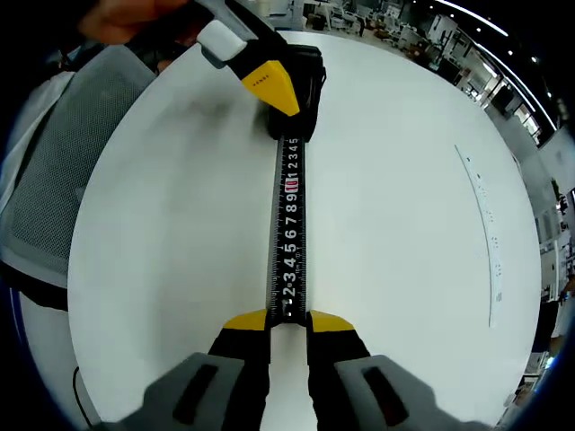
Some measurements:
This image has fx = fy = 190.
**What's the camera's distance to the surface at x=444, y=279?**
14.1 centimetres.

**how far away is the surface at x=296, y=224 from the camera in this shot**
13.4 centimetres.

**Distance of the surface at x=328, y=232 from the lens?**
14.9 centimetres.

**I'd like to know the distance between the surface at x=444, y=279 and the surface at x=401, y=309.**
6.5 centimetres.

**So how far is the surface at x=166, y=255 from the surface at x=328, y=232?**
13.6 centimetres.

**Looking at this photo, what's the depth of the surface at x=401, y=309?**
13.1 centimetres.

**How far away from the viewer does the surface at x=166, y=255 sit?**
13.3 centimetres.

